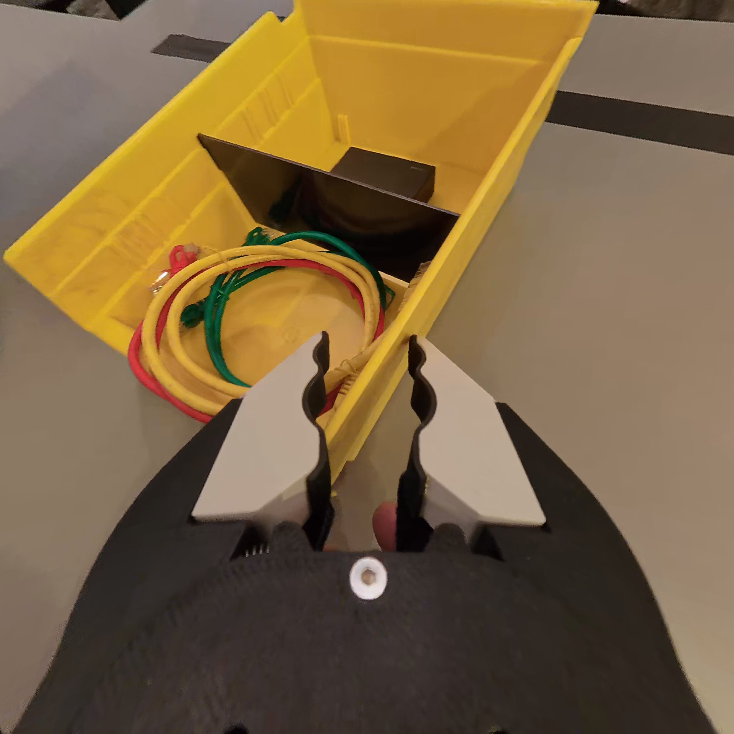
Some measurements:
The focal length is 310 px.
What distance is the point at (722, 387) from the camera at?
184 mm
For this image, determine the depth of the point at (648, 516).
166 mm
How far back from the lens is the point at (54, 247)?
179 mm
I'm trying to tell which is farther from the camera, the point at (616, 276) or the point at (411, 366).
The point at (616, 276)
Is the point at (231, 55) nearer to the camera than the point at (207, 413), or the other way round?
The point at (207, 413)
